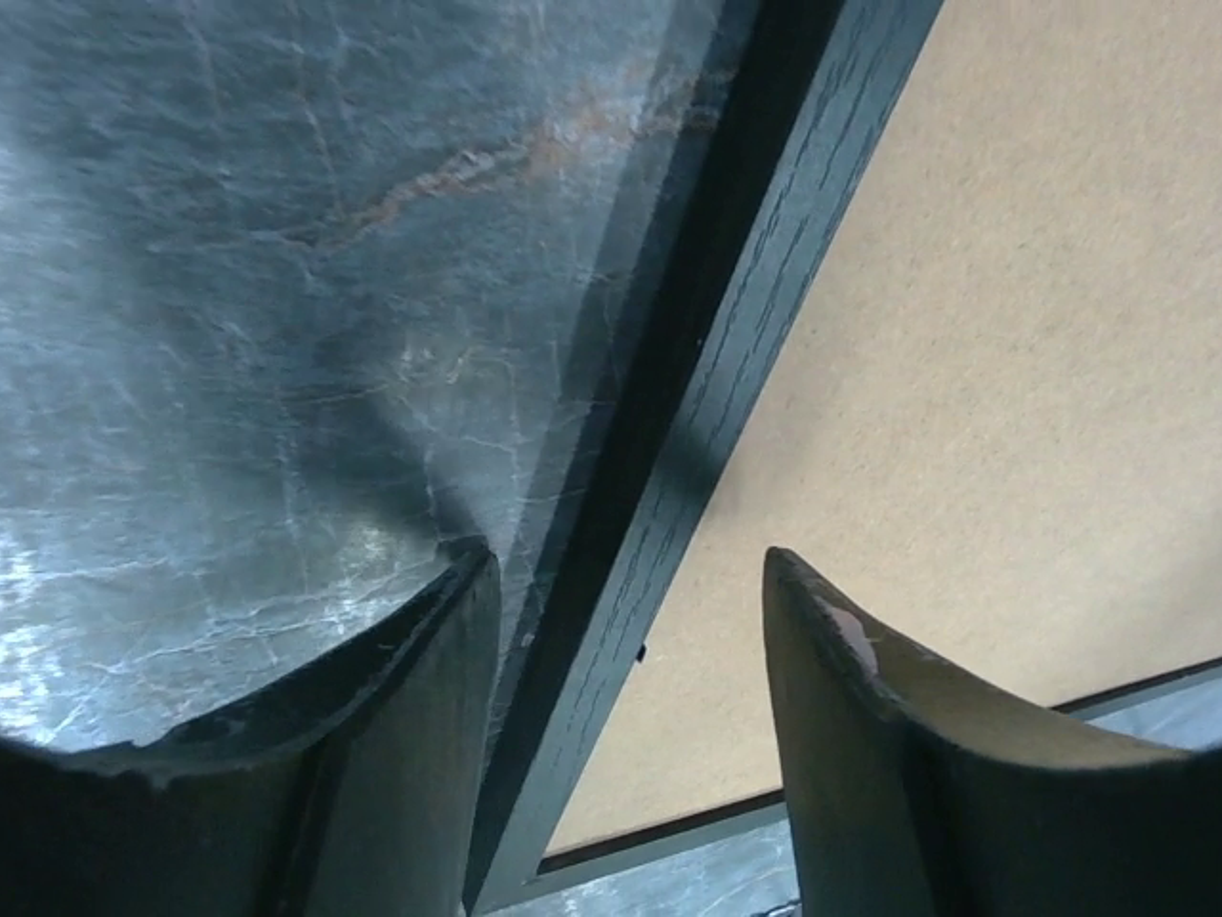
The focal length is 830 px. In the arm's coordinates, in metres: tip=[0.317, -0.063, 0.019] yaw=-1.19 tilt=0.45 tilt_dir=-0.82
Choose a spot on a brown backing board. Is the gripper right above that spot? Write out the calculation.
Brown backing board: at (1089, 434)
Where the gripper would land: (625, 558)
Gap right in the image ≈ 0.124 m
Gap up in the image ≈ -0.016 m (as if seen from straight overhead; perspective puts the point's pixel above the landing spot)
Image right, in the arm's axes = (cos(yaw), sin(yaw)) = (cos(-1.19), sin(-1.19)) = (0.372, -0.928)
Image up, in the arm's axes = (-sin(yaw), cos(yaw)) = (0.928, 0.372)
Move = gap right × image right + gap up × image up = 0.124 × (0.372, -0.928) + (-0.016) × (0.928, 0.372) = (0.031, -0.121) m
Goal = tip + move = (0.317, -0.063) + (0.031, -0.121) = (0.348, -0.184) m
Distance to move = √(0.031² + (-0.121)²) = 0.125 m
Lined up (within 0.02 m)? 0.125 ≥ 0.02, so no
